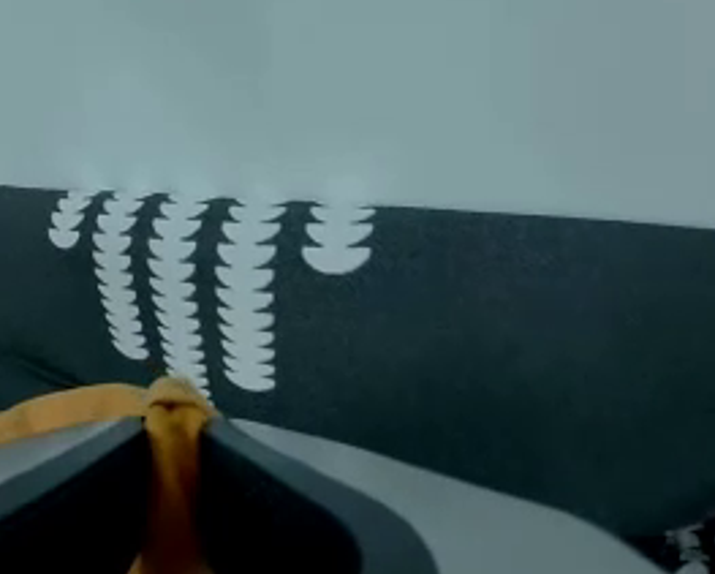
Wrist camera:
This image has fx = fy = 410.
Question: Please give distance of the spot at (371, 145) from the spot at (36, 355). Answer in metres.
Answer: ~0.524 m

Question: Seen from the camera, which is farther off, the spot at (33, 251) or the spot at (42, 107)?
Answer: That would be the spot at (33, 251).

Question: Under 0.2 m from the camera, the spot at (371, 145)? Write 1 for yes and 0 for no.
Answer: 0

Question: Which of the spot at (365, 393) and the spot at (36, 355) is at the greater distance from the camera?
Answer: It would be the spot at (36, 355).

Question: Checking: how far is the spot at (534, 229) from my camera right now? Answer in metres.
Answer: It's roughly 0.294 m from the lens.

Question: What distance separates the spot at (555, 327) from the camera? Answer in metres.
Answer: About 0.301 m from the camera.

